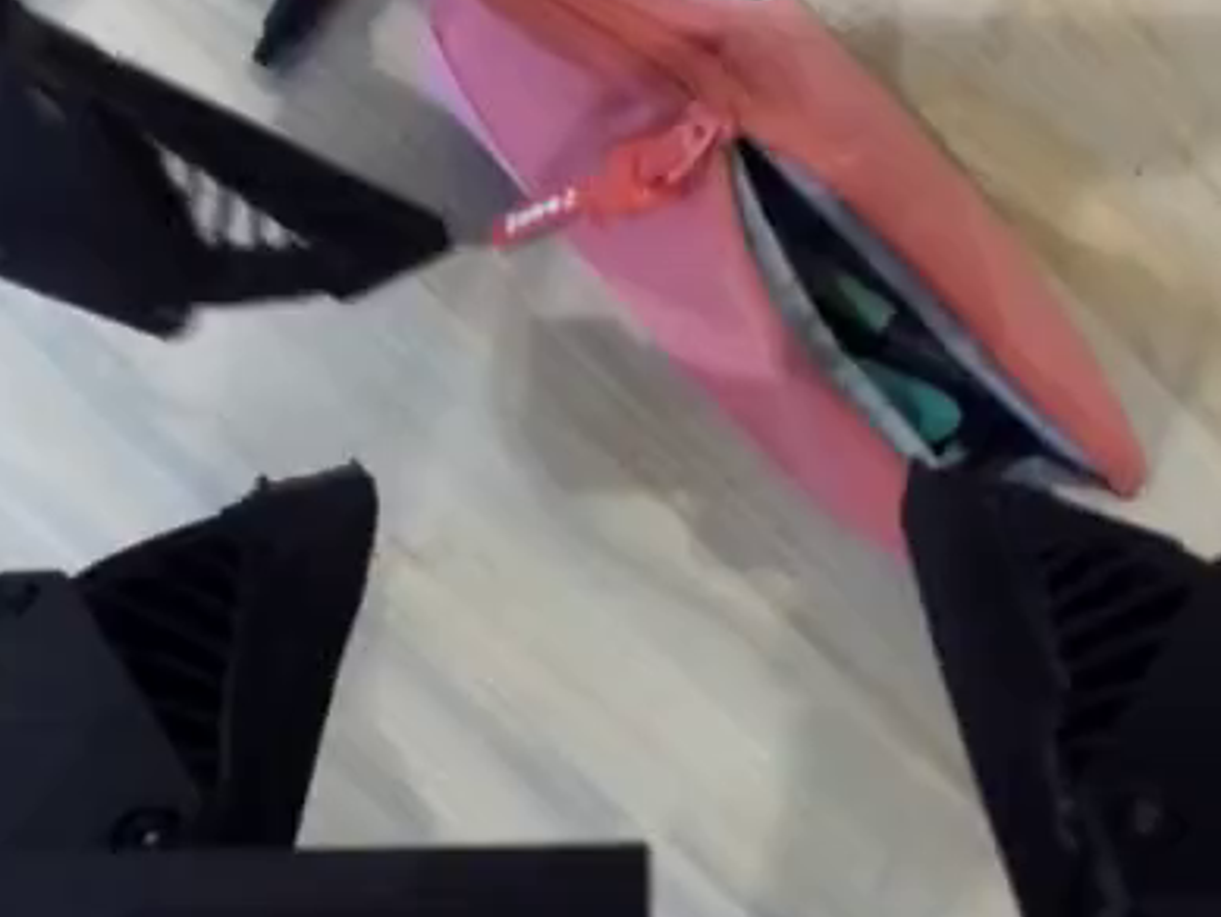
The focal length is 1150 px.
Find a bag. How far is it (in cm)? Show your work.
Pixel: (692, 161)
Edges: (663, 346), (876, 82)
Apparent size = sqrt((876 - 663)^2 + (346 - 82)^2) = 339 px
True size ≈ 8.0 cm
Distance = focal length * true size / apparent size = 1150 * 8.0 / 339 = 27.1 cm
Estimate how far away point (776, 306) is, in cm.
26.6
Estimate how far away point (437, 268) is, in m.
0.365
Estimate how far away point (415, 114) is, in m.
0.353
